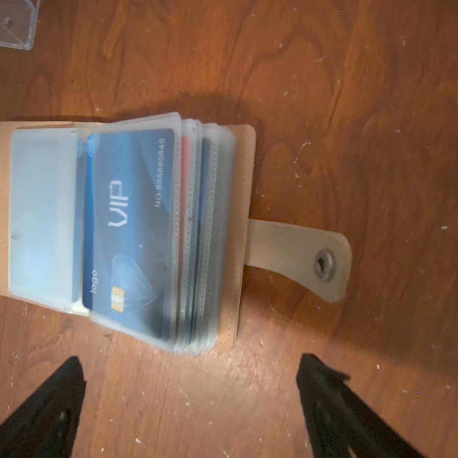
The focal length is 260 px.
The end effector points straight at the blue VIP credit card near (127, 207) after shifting 3 cm to the left and 4 cm up.
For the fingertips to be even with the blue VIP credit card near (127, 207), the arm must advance 5 cm.
